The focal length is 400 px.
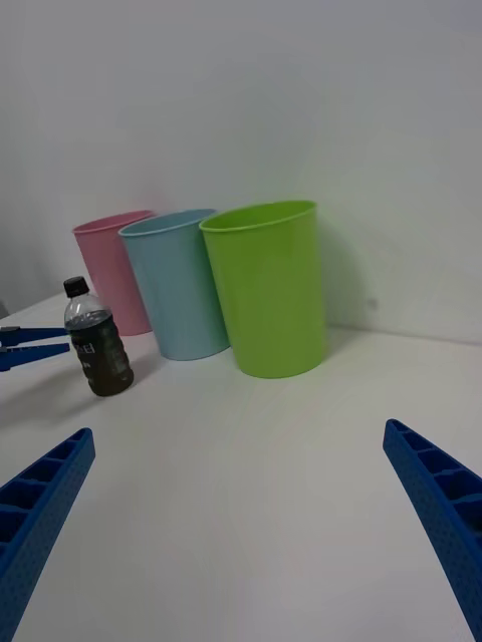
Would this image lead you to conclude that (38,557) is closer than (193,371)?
Yes

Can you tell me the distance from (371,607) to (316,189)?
48.0cm

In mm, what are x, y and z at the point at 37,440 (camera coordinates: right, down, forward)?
(-261, 153, 513)

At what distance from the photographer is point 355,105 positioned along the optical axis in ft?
1.559

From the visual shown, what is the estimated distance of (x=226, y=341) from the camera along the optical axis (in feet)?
2.103

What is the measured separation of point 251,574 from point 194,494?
0.101 metres

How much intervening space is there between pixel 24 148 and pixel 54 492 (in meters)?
1.064

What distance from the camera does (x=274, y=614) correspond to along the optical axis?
27.6 cm

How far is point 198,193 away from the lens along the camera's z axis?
2.239ft

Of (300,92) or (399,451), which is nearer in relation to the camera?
(399,451)

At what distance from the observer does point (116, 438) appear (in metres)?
0.484

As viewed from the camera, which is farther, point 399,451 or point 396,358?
point 396,358

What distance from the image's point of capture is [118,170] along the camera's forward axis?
2.549 ft

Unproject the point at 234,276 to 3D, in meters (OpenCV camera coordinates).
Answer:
(-0.003, -0.059, 0.490)

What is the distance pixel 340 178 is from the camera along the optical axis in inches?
20.66

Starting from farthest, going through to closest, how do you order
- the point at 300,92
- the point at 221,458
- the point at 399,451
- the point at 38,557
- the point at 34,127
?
the point at 34,127, the point at 300,92, the point at 221,458, the point at 399,451, the point at 38,557

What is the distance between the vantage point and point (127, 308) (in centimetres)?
72.8

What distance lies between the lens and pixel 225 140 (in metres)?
0.604

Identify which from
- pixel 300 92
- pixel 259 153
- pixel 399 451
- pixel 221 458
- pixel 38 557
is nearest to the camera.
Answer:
pixel 38 557

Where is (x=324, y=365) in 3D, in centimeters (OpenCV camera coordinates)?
(12.2, 5.8, 54.9)

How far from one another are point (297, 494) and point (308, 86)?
0.480 m

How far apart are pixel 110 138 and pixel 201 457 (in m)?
0.636

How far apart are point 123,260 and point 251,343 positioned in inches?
11.48
